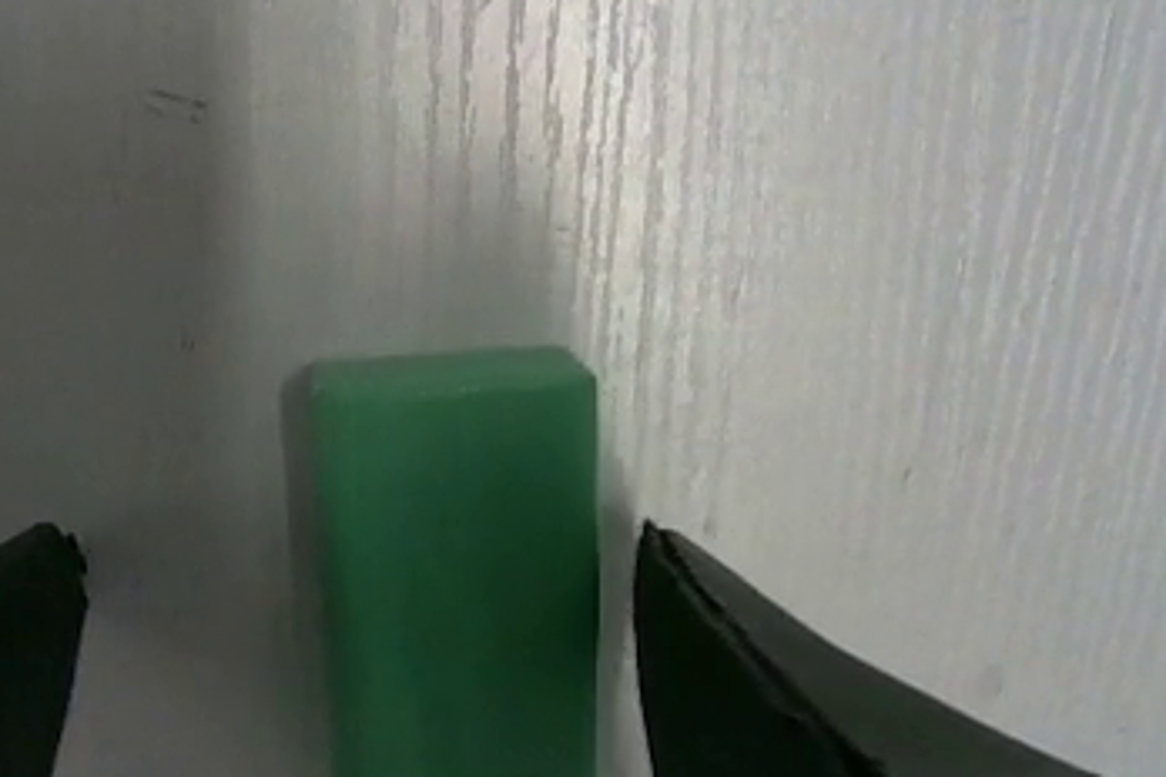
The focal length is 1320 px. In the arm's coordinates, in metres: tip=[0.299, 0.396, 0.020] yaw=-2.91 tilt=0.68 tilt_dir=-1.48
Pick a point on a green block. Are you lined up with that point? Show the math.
Green block: pixel (450, 611)
Spot straight below the gripper: (354, 557)
Gap right in the image ≈ 0.009 m
Gap up in the image ≈ -0.002 m
Image right, in the arm's axes = (cos(yaw), sin(yaw)) = (cos(-2.91), sin(-2.91)) = (-0.973, -0.230)
Image up, in the arm's axes = (-sin(yaw), cos(yaw)) = (0.230, -0.973)
Move = gap right × image right + gap up × image up = 0.009 × (-0.973, -0.230) + (-0.002) × (0.230, -0.973) = (-0.009, 0.000) m
Target = tip + move = (0.299, 0.396) + (-0.009, 0.000) = (0.290, 0.396) m
Length of the move = √((-0.009)² + 0.000²) = 0.009 m
Lined up (within 0.02 m)? 0.009 < 0.02, so yes
